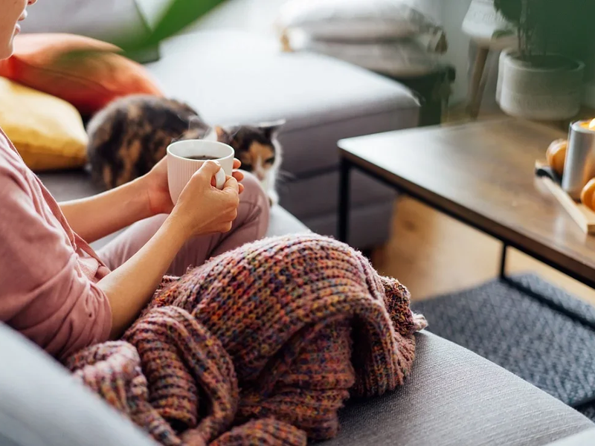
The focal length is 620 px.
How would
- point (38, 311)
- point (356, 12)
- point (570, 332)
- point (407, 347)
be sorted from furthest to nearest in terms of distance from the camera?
point (570, 332), point (356, 12), point (407, 347), point (38, 311)

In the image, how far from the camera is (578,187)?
1.24m

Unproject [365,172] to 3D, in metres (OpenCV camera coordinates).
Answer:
(0.17, -0.12, 1.52)

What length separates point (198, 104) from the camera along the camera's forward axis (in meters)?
1.77

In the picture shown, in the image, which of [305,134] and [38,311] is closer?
[38,311]

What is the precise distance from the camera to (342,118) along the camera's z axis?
1.83 meters

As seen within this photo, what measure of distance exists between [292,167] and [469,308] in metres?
0.64

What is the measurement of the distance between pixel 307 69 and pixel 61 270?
159 cm

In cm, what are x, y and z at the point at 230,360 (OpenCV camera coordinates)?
(-6, 13, 60)

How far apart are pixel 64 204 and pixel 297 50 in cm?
143

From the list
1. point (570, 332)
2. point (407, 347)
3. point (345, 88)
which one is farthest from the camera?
point (345, 88)

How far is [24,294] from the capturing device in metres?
0.56

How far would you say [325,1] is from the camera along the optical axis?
2.04 meters

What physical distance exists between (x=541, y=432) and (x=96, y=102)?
1325 mm

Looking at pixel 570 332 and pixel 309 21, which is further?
pixel 309 21

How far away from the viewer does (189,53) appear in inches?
10.3

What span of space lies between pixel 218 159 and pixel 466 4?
604mm

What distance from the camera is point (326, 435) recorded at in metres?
0.65

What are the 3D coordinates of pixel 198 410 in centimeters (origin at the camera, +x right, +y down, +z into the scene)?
(-10, 18, 60)

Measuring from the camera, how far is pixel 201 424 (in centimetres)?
57

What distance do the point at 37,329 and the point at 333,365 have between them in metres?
0.28

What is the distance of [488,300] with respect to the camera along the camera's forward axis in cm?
179

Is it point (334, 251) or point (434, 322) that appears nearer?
point (334, 251)
